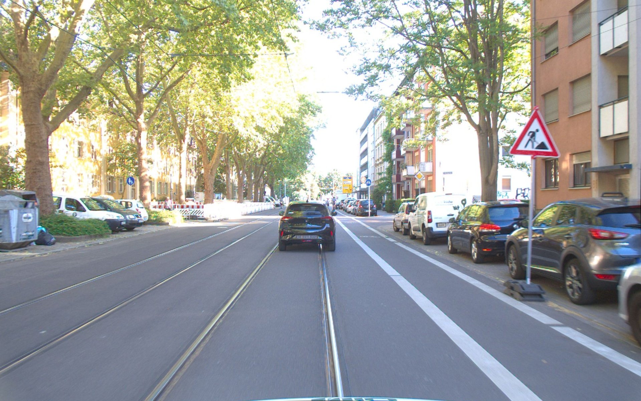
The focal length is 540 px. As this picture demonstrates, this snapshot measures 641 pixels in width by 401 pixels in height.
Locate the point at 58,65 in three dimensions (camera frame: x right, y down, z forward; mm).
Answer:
(-10446, -4886, 21085)

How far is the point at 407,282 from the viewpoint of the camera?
9.98 meters

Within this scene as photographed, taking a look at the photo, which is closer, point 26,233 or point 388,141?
point 26,233

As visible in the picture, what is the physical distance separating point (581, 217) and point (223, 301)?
5.72m

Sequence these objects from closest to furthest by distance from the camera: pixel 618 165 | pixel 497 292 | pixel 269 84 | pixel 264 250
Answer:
pixel 497 292, pixel 264 250, pixel 618 165, pixel 269 84

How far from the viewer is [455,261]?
545 inches

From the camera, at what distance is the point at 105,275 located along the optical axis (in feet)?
36.6

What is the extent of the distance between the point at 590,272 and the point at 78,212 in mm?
21729

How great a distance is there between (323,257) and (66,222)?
12001 mm

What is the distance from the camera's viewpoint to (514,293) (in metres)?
8.97

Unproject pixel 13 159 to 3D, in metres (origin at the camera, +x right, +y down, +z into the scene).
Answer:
(-21.01, -2.39, 36.29)

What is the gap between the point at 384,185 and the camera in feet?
241

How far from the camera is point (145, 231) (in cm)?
2674

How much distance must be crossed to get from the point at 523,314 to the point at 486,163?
20.0 metres

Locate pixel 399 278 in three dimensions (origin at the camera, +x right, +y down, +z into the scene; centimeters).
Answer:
(144, 152, 1053)

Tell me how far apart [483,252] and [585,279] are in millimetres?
5138

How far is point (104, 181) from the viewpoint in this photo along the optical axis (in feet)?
184

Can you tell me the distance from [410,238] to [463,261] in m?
8.18

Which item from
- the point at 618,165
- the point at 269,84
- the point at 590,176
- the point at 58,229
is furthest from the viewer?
the point at 269,84

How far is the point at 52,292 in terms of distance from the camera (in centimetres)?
905

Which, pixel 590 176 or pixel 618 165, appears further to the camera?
pixel 590 176

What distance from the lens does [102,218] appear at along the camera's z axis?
78.3 feet

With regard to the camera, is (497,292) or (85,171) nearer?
(497,292)
